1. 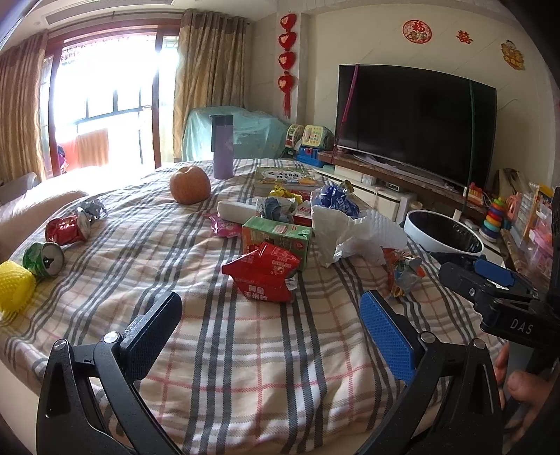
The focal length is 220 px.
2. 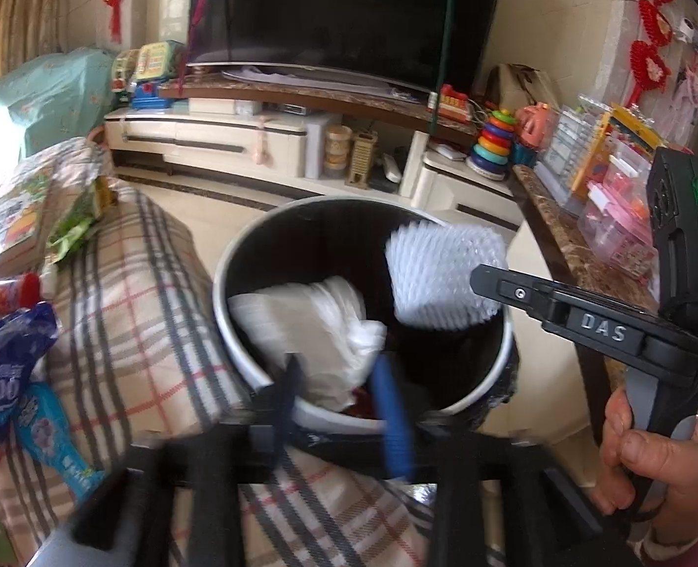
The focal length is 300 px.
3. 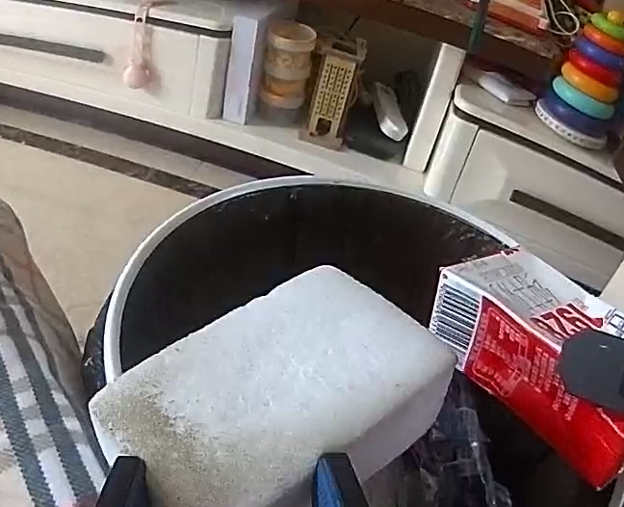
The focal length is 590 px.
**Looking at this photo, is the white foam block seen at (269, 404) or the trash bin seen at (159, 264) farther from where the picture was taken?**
The trash bin

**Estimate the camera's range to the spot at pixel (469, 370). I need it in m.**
Approx. 0.2 m

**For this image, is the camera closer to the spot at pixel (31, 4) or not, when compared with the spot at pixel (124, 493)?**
No

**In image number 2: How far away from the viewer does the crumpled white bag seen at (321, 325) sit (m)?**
Approx. 0.2 m

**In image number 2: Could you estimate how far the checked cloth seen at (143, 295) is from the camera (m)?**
Approx. 0.2 m

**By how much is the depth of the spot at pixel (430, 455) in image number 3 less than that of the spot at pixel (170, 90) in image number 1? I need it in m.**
1.7 m

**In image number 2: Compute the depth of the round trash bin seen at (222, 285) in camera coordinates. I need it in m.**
Approx. 0.2 m

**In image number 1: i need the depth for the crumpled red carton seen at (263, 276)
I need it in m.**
Approx. 0.2 m

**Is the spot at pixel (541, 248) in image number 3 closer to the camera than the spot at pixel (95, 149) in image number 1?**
Yes

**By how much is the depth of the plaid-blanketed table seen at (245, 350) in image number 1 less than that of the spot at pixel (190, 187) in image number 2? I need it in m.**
1.0 m

